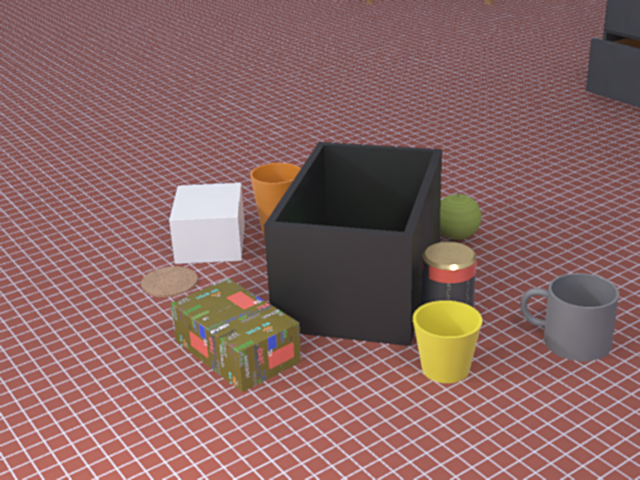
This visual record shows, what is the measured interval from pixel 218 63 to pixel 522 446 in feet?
5.38

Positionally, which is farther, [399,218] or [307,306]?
[399,218]

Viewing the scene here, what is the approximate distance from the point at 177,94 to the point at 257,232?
785 mm

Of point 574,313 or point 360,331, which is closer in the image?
point 574,313

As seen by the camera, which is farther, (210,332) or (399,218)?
(399,218)

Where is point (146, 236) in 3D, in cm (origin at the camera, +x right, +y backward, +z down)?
(-29.9, -158.3, -0.6)

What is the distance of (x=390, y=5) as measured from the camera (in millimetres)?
2947

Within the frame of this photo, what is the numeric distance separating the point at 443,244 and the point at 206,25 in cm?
174.1

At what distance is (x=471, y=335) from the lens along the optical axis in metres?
1.15

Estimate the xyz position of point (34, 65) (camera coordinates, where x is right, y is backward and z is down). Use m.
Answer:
(-0.779, -2.505, -0.476)

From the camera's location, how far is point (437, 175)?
1404 mm

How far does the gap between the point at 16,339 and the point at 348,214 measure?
0.56m

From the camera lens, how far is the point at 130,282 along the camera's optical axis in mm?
1445

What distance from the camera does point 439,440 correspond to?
108.9 cm

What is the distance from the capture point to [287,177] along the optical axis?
1.56m

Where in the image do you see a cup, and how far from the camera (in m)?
[442, 350], 1.153 m

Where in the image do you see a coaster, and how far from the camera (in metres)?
(169, 281), 1.435 metres

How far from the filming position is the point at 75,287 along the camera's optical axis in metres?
1.44

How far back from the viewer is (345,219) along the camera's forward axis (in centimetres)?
152.6
